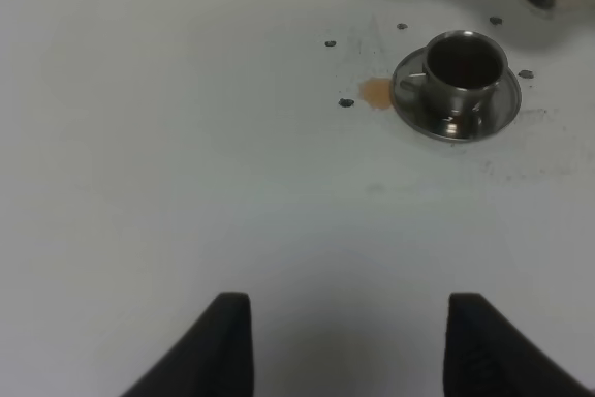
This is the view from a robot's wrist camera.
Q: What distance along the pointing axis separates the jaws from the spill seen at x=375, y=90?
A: About 34.4 centimeters.
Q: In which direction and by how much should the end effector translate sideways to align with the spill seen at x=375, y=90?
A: Right: 2.8 centimeters.
